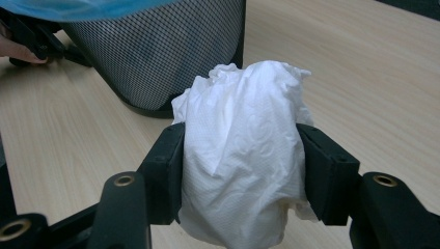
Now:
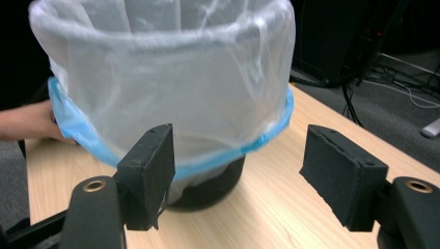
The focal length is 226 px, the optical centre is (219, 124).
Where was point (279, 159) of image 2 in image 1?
[288, 51]
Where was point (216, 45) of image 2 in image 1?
out of view
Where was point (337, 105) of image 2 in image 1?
hidden
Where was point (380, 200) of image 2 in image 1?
on the gripper
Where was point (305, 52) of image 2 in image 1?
out of view
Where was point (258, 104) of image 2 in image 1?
out of view
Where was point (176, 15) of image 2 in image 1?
out of view
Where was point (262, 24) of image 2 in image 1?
out of view
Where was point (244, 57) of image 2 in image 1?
out of view
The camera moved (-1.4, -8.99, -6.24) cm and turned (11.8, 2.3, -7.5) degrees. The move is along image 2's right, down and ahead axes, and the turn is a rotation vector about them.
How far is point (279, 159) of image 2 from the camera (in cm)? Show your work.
In image 1: (288, 51)
Lens distortion: small
Corrected for the turn = (288, 51) rotated by (-11.8, -2.3, 7.5) degrees = (281, 109)
Disparity in y = 109 - 159 = -50 px
Pixels from centre = 109 - 124 = -15 px
Depth = (focal length * move down - pixels from centre * move ahead) / disparity = (226 * (-8.99) - (-15) * (-6.24)) / (-50) = (-2031.74 - 93.6) / (-50) = -2125.34 / (-50) = 42.5 cm
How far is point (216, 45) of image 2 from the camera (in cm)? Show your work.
In image 1: out of view, so can't triangulate
Depth ~ 15.1 cm
